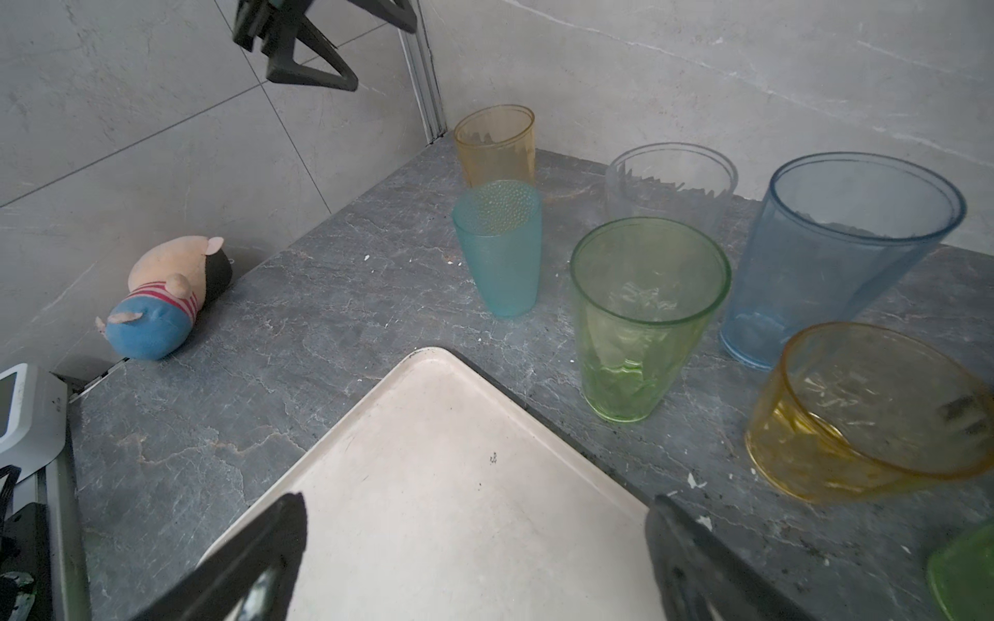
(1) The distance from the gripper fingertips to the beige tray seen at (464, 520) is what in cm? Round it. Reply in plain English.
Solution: The distance separating the beige tray seen at (464, 520) from the fingertips is 19 centimetres.
